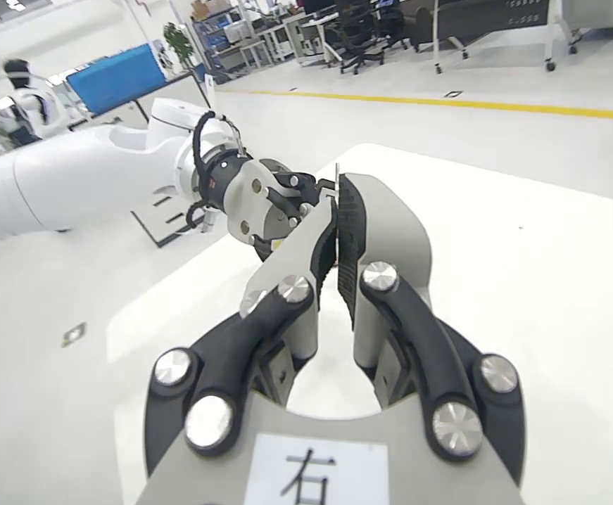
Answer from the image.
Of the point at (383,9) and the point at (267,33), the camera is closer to the point at (383,9).
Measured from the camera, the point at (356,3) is 3.74 meters away.
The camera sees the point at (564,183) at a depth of 1.39 meters.
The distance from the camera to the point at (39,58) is 5.02 meters.
